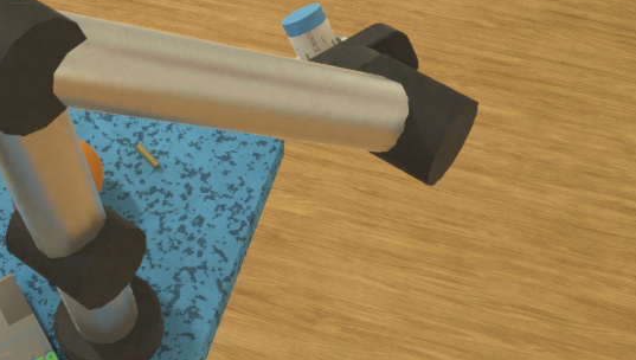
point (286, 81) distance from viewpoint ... 586 millimeters
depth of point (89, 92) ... 517 millimeters
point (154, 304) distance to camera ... 809 millimeters
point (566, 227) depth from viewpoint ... 1949 millimeters
